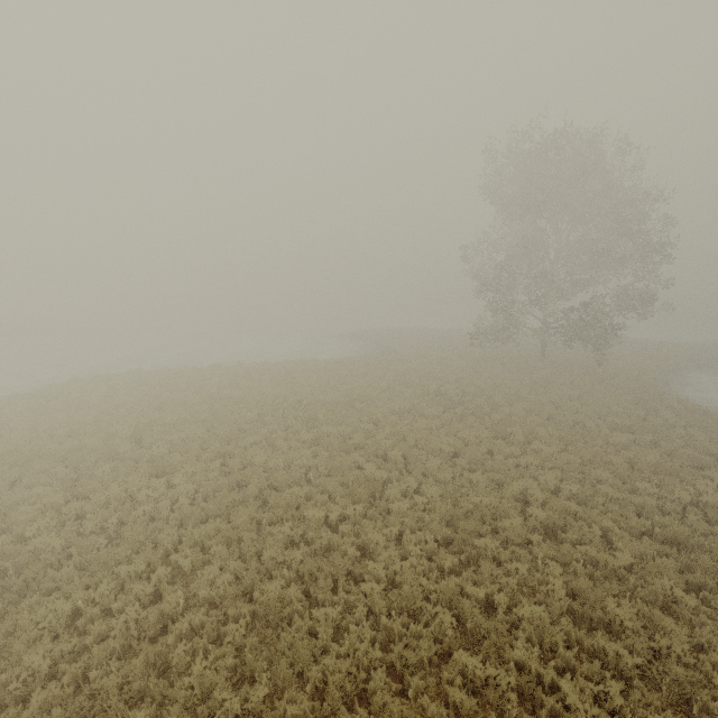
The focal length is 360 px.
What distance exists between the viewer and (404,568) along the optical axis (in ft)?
28.1

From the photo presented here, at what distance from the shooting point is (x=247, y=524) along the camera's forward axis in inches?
389

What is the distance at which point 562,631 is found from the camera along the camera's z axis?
7086 millimetres

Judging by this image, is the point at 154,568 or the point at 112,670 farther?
the point at 154,568

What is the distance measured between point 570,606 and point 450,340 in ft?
109

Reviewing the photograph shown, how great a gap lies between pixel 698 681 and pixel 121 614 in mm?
11329

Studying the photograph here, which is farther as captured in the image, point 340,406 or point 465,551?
point 340,406

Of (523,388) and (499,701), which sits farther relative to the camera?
(523,388)

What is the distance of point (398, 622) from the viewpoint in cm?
724

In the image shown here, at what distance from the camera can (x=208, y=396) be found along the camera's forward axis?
21.0 metres

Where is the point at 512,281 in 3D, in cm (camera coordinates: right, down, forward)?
(1188, -605, 2784)

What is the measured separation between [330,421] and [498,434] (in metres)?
7.76

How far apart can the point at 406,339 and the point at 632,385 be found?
69.4 feet

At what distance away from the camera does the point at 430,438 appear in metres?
15.7

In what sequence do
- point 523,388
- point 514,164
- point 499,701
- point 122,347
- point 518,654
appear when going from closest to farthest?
1. point 499,701
2. point 518,654
3. point 523,388
4. point 514,164
5. point 122,347

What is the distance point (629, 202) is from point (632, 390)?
12747mm

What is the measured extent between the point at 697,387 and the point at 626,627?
2549 centimetres

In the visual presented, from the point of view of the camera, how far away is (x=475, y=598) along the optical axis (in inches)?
311

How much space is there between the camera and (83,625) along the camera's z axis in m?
7.39

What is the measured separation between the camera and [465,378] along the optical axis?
2475cm

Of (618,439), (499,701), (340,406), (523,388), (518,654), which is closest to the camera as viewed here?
(499,701)

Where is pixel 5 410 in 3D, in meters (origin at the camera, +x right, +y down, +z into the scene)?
(-17.85, 2.57, 18.11)
